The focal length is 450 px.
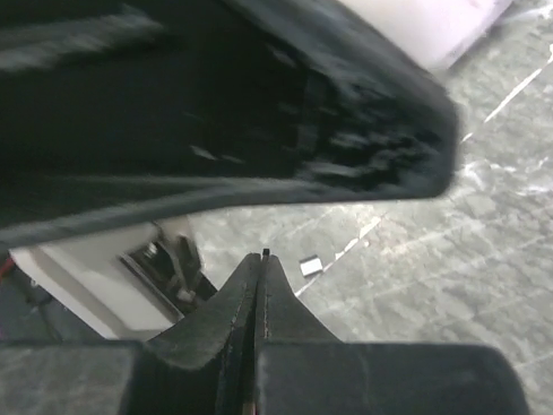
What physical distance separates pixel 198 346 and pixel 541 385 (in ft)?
0.974

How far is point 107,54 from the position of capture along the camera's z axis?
1.95 inches

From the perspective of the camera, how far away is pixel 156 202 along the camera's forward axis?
61mm

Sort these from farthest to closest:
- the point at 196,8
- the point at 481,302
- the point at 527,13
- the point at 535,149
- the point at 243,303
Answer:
the point at 527,13, the point at 535,149, the point at 481,302, the point at 243,303, the point at 196,8

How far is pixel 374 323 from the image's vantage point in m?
0.328

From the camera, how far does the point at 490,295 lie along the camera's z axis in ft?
1.025

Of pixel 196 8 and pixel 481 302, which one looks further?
pixel 481 302

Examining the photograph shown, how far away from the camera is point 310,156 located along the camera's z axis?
0.054 metres

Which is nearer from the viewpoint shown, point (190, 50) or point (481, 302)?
point (190, 50)

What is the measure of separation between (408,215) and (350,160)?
31.0cm

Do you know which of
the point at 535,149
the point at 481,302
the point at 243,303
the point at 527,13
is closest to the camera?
the point at 243,303

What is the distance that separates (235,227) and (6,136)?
1.075 ft

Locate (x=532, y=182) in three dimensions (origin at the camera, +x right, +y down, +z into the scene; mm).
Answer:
(191, -19, 329)

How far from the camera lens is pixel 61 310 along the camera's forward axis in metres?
0.405

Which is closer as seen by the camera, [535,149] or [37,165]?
[37,165]

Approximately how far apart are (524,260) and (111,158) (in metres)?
0.325

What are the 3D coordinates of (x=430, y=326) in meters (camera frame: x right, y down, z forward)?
(0.111, 0.086, 0.317)

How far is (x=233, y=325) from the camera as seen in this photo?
87 millimetres

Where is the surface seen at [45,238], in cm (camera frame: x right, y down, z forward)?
(-3.3, 0.4, 6.2)

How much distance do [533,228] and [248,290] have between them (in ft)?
0.935

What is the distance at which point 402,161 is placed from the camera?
0.168 ft

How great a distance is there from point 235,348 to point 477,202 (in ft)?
1.004

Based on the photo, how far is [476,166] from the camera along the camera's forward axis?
13.56 inches
